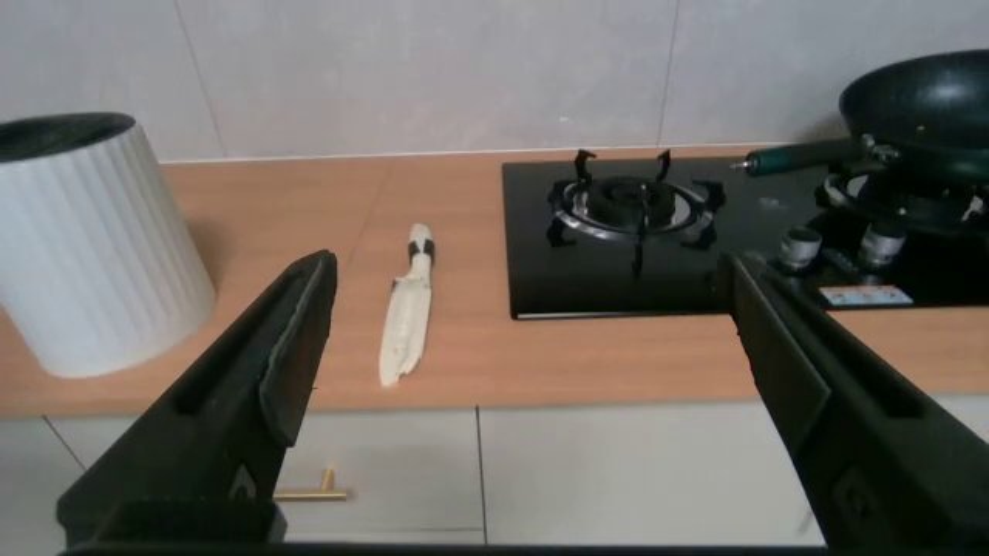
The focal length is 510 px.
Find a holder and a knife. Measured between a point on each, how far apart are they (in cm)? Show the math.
Holder: pixel (95, 240), depth ~ 40.5 cm
Knife: pixel (408, 301), depth ~ 50.3 cm
Offset in the image plane ~ 24.3 cm
Depth offset = 50.3 - 40.5 = 9.8 cm
Total distance = sqrt(offset in the image plane**2 + depth offset**2) = sqrt(24.3**2 + 9.8**2) = 26.2 cm
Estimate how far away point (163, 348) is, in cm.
47.3
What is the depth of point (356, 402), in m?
0.424
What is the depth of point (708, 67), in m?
0.860
